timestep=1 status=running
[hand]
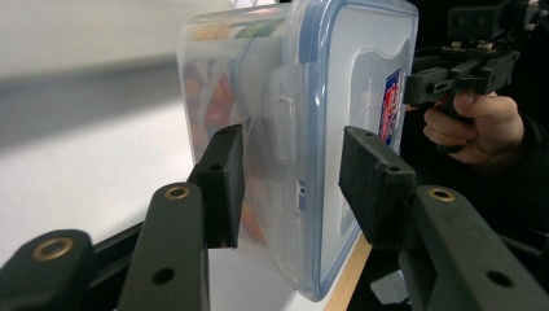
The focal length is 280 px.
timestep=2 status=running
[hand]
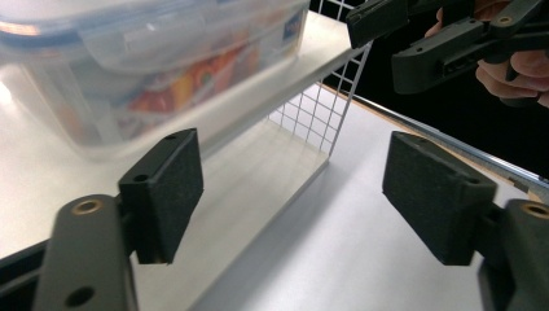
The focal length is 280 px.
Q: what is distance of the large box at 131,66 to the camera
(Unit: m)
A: 0.120
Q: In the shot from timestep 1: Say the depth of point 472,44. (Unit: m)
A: 0.263
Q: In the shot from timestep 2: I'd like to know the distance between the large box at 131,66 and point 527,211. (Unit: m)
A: 0.143
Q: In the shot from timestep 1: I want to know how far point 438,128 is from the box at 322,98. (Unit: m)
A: 0.247
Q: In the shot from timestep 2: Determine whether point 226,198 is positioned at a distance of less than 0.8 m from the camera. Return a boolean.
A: True
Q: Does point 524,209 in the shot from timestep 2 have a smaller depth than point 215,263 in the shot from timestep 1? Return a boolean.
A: True
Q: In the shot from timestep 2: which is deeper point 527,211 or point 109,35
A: point 109,35
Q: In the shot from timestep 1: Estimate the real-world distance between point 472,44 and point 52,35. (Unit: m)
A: 0.354
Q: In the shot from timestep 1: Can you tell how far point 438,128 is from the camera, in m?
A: 0.294
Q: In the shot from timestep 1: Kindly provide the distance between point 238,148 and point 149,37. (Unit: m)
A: 0.213
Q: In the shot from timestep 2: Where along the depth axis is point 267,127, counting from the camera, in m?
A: 0.457
